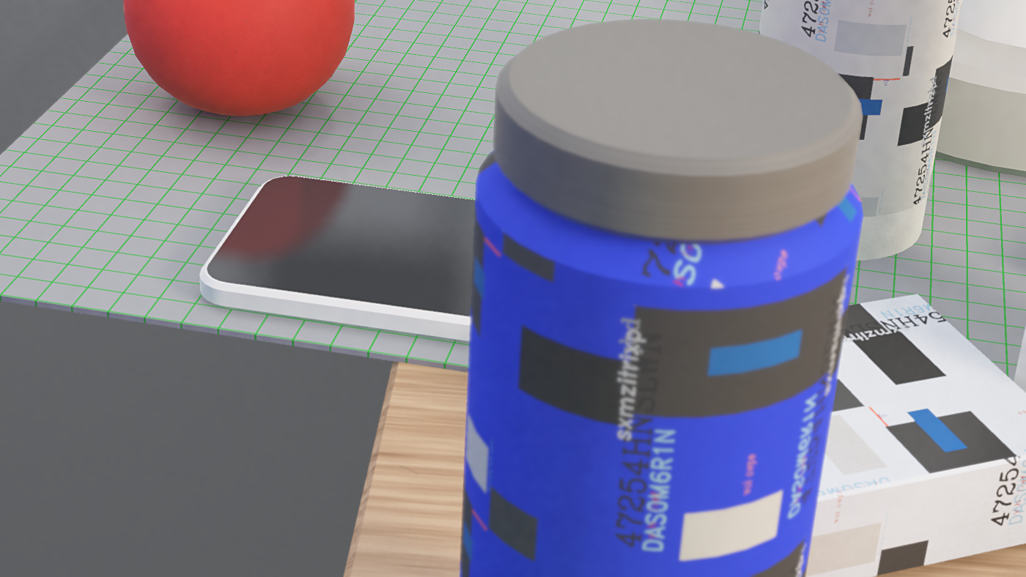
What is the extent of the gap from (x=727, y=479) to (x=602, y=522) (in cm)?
2.2

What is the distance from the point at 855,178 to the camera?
0.55 m

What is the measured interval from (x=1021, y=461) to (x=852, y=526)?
0.145ft

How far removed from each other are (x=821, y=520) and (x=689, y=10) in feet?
1.18

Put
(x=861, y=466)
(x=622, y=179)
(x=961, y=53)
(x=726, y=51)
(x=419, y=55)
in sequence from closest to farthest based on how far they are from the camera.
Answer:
(x=622, y=179), (x=726, y=51), (x=861, y=466), (x=961, y=53), (x=419, y=55)

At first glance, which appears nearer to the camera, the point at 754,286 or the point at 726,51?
the point at 754,286

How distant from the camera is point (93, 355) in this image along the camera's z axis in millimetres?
1914

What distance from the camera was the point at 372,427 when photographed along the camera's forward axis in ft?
5.99

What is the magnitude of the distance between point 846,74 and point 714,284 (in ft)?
0.85

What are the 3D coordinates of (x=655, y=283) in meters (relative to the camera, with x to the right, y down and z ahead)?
(0.022, -0.001, 0.288)

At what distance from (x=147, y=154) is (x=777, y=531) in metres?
0.34

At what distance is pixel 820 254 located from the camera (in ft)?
0.97

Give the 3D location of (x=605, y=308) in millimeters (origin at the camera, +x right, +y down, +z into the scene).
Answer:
(15, 3, 292)

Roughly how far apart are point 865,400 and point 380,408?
4.685 ft

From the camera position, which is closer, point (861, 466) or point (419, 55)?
point (861, 466)

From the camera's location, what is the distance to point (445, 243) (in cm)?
54.2

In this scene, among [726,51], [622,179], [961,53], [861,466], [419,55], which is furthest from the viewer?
[419,55]

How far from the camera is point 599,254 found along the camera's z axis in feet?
0.95

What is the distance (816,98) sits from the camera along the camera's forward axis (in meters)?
0.30

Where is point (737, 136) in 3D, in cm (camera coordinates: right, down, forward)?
(3.5, -2.4, 28.9)

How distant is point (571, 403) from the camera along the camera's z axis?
0.995 ft

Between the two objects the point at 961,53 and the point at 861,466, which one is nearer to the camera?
the point at 861,466

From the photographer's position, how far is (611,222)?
0.944ft
